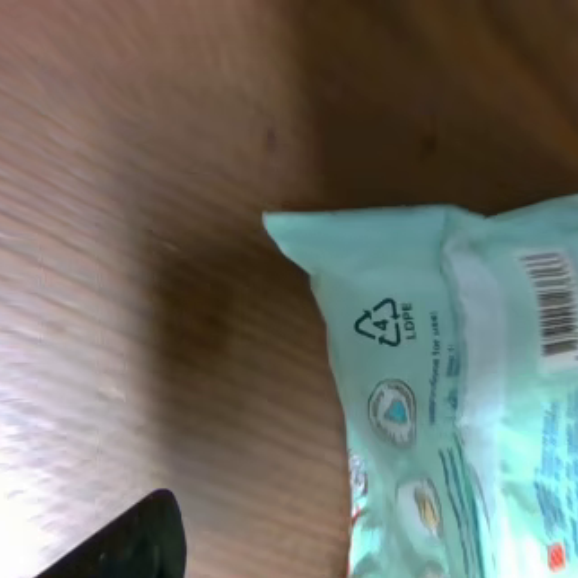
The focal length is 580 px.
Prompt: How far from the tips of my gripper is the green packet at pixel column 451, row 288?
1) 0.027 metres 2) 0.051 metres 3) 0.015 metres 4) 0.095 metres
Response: 2)

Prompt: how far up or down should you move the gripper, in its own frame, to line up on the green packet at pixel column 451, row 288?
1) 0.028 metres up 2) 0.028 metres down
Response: 1)

